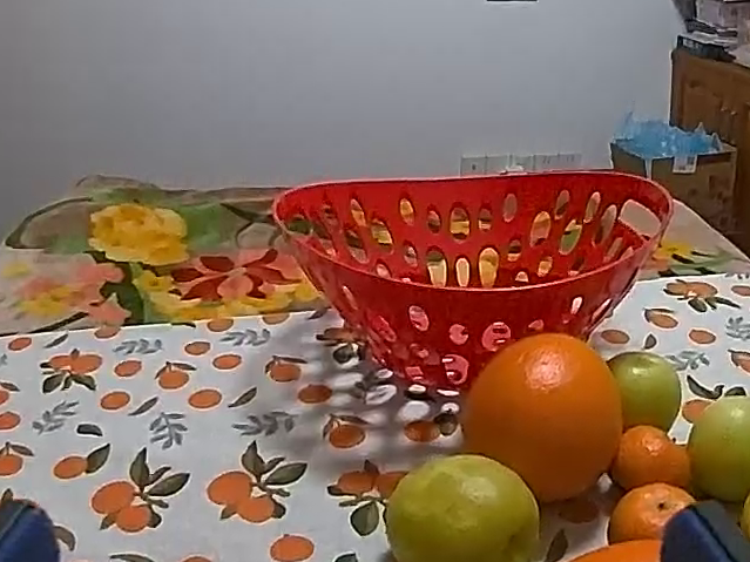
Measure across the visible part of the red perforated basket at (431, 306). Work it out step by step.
Physical span ≈ 17.5 cm
Edges: (318, 288), (636, 275)
Apparent span = √((636 - 318)² + (288 - 275)²) = 318 px
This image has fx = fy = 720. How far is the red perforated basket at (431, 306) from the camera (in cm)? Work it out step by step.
Depth = focal length × physical span / apparent span = 720 × 17.5 / 318 = 39.6 cm
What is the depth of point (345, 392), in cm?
44.9
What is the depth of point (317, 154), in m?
2.336
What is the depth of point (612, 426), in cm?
32.0
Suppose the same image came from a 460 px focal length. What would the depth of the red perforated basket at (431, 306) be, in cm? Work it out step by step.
Depth = focal length × physical span / apparent span = 460 × 17.5 / 318 = 25.3 cm
